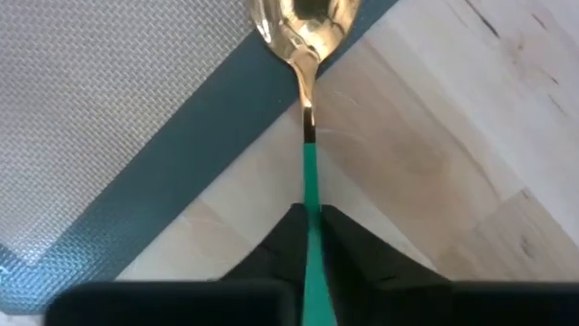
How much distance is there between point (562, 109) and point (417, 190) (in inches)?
2.09

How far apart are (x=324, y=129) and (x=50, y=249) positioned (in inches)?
4.46

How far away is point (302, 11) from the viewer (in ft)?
0.312

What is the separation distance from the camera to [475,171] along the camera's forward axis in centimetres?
10.8

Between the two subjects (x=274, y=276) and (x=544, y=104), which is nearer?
(x=274, y=276)

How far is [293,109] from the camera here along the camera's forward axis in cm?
10.4

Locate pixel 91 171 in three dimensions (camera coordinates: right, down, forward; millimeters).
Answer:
(-71, 3, 110)

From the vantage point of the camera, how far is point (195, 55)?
0.333 ft

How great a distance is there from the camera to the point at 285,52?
3.84 inches

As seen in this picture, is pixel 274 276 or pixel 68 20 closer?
pixel 274 276

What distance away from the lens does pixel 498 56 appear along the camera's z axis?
0.100 meters

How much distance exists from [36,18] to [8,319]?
0.384ft

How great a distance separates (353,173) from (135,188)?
7.8 cm

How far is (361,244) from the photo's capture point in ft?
0.242

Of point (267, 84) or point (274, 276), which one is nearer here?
point (274, 276)

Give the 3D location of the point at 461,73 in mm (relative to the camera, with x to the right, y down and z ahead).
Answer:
(56, -29, 101)

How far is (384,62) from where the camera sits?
3.98 inches

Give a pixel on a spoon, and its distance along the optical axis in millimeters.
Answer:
(307, 114), 104 millimeters
